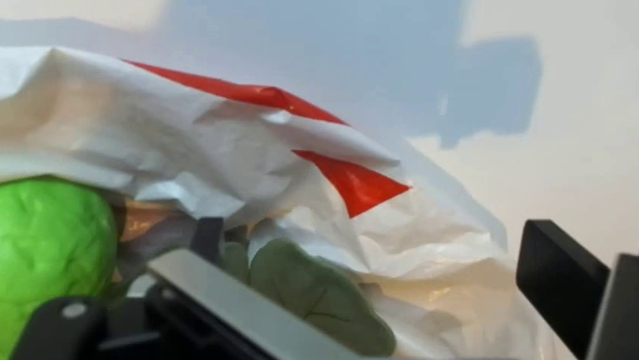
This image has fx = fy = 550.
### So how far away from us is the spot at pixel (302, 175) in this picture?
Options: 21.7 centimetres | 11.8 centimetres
21.7 centimetres

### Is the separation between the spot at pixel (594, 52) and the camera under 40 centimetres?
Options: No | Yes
Yes

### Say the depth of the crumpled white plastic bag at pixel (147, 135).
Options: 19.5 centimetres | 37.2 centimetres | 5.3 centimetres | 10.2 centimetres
19.5 centimetres

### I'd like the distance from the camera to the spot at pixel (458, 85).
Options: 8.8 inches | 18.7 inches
8.8 inches

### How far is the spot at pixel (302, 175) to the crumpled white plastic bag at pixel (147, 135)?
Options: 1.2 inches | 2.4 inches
2.4 inches

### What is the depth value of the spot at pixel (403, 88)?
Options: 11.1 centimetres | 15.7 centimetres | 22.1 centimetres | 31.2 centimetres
22.1 centimetres

